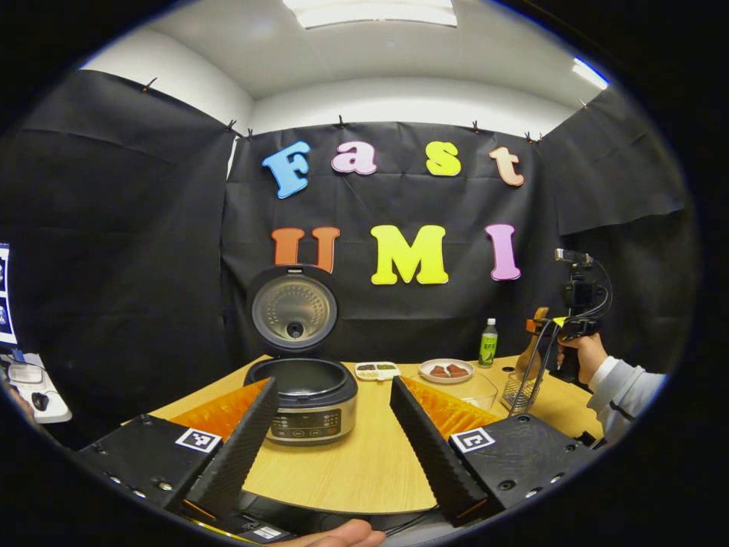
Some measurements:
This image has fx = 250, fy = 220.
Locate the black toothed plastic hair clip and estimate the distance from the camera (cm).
not visible
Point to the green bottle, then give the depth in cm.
(487, 343), 77cm
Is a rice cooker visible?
yes
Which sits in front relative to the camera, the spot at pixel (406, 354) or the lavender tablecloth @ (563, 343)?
lavender tablecloth not visible
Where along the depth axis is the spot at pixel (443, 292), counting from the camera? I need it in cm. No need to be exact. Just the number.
104
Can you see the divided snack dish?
yes
